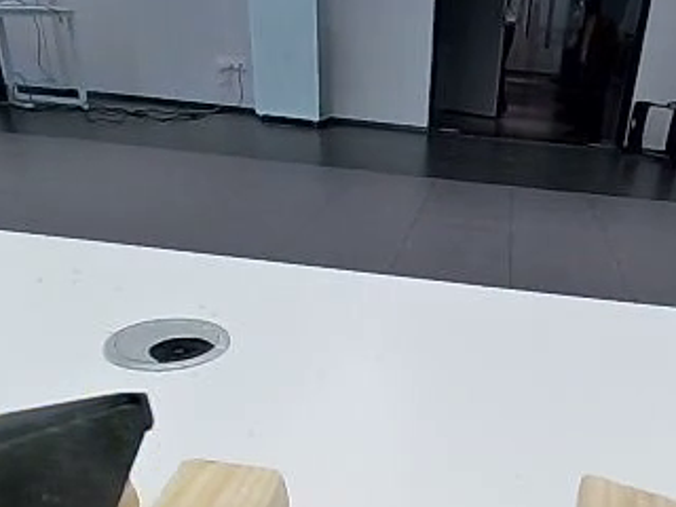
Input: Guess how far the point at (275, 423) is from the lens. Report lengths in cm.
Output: ~28.7 cm
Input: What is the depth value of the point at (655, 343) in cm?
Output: ~36.5 cm
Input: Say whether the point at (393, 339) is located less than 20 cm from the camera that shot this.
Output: nope
